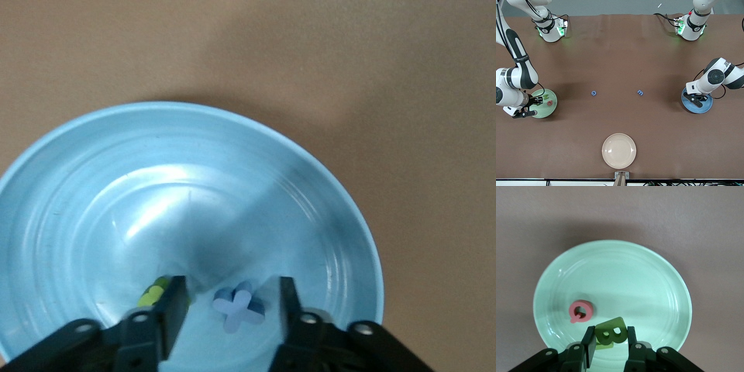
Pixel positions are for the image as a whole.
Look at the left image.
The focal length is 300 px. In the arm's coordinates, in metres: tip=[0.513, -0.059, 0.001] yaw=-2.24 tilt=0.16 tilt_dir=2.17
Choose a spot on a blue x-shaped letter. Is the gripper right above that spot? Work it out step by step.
Blue x-shaped letter: at (241, 307)
Going straight down, the gripper lands at: (231, 302)
Offset right in the image ≈ 0.005 m
Offset up in the image ≈ -0.002 m
Image right, in the arm's axes = (cos(yaw), sin(yaw)) = (cos(-2.24), sin(-2.24)) = (-0.620, -0.784)
Image up, in the arm's axes = (-sin(yaw), cos(yaw)) = (0.784, -0.620)
Move = offset right * image right + offset up * image up = 0.005 * (-0.620, -0.784) + (-0.002) * (0.784, -0.620) = (-0.005, -0.003) m
Goal = tip + move = (0.513, -0.059) + (-0.005, -0.003) = (0.508, -0.062) m
Length of the move = sqrt((-0.005)^2 + (-0.003)^2) = 0.006 m
Lined up (within 0.02 m)? 0.006 < 0.02, so yes
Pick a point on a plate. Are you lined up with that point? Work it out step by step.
Plate: at (194, 179)
Going straight down, the gripper lands at: (231, 302)
Offset right in the image ≈ -0.016 m
Offset up in the image ≈ 0.069 m
Image right, in the arm's axes = (cos(yaw), sin(yaw)) = (cos(-2.24), sin(-2.24)) = (-0.620, -0.784)
Image up, in the arm's axes = (-sin(yaw), cos(yaw)) = (0.784, -0.620)
Move = offset right * image right + offset up * image up = -0.016 * (-0.620, -0.784) + 0.069 * (0.784, -0.620) = (0.064, -0.030) m
Goal = tip + move = (0.513, -0.059) + (0.064, -0.030) = (0.577, -0.089) m
Length of the move = sqrt(0.064^2 + (-0.030)^2) = 0.071 m
Lined up (within 0.02 m)? 0.071 >= 0.02, so no
